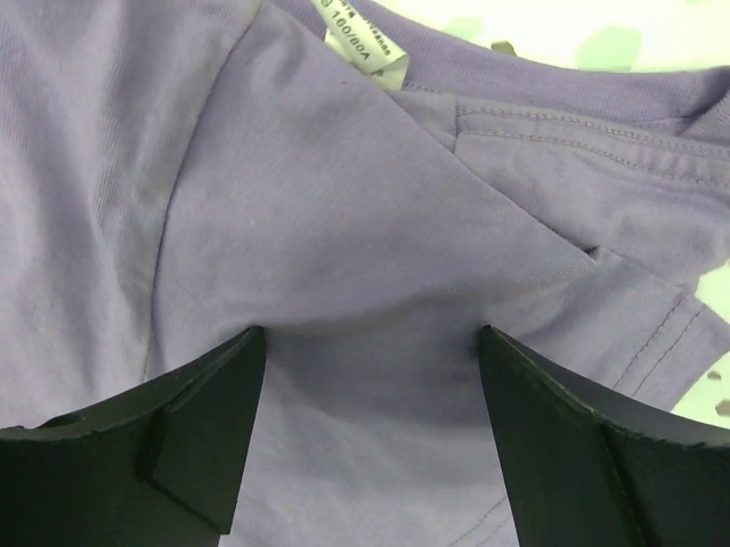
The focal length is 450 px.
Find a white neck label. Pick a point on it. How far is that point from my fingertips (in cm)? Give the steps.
Where the fingertips would meet: pixel (369, 334), depth ~ 14.9 cm
White neck label: pixel (367, 46), depth ~ 12.9 cm
Forward = object depth - fingertip depth = 12.9 - 14.9 = -2.0 cm
Right of the fingertips ~ 0.0 cm
Down from the fingertips ~ -8.6 cm
Distance = sqrt(forward**2 + right**2 + down**2) = sqrt((-2.0)**2 + 0.0**2 + (-8.6)**2) = 8.8 cm
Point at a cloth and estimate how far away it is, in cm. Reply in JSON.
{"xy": [319, 206], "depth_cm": 13.4}
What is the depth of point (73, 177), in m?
0.14
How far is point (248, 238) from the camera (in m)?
0.14
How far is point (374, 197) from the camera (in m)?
0.13
